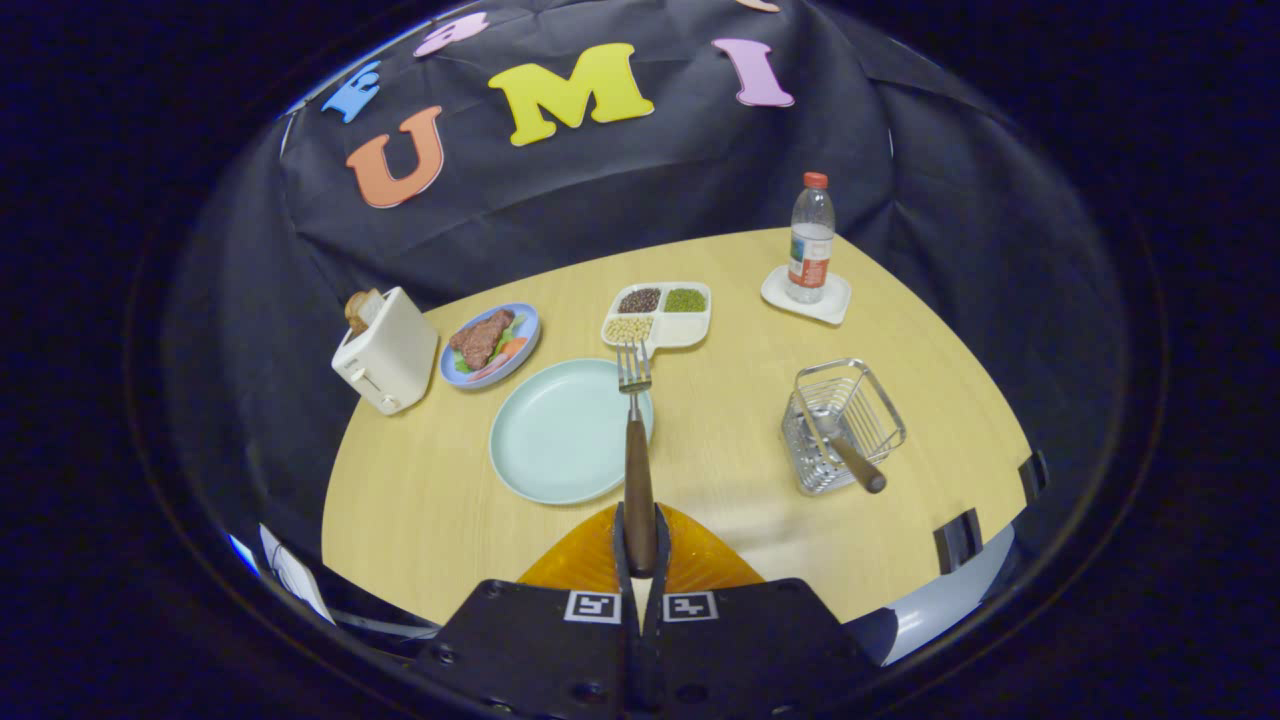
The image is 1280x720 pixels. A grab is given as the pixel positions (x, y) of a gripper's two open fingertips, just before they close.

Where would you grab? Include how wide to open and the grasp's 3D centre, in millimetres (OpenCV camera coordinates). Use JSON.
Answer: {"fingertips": [[785, 403], [877, 404]], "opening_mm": 90, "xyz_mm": [161, 37, 247]}

